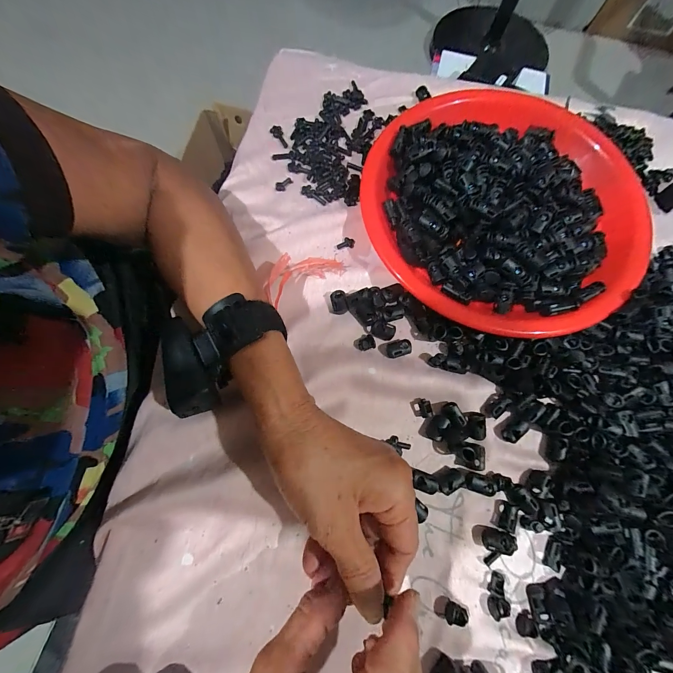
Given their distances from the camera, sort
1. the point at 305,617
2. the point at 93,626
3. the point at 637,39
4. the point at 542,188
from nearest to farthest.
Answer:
the point at 305,617 → the point at 93,626 → the point at 542,188 → the point at 637,39

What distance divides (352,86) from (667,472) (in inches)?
17.91

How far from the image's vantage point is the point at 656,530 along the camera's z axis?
0.209m

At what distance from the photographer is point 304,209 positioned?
297mm

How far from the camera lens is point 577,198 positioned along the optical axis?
27.2 cm

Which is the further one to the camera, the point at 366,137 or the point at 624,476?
the point at 366,137

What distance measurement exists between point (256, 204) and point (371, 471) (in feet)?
0.858

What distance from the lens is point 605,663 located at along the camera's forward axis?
0.191 meters

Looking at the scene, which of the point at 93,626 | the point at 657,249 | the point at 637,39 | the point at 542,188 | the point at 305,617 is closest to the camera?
the point at 305,617

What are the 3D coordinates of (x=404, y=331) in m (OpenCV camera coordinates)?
(0.061, -0.004, 0.269)

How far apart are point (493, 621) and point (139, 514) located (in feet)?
0.858

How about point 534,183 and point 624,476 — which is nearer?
point 624,476

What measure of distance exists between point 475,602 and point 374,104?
466 mm

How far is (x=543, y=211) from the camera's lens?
257mm

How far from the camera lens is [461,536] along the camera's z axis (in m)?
0.226

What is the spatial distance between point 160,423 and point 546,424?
0.310 m

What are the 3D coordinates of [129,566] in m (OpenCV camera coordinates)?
(-0.148, 0.164, 0.214)

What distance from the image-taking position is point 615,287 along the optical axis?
25.7 cm

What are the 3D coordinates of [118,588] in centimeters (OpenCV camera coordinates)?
(-15.3, 17.7, 21.0)

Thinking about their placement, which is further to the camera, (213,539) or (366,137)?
(366,137)

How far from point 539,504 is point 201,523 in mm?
252

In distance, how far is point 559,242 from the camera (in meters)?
0.254

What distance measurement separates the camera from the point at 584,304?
0.249 metres
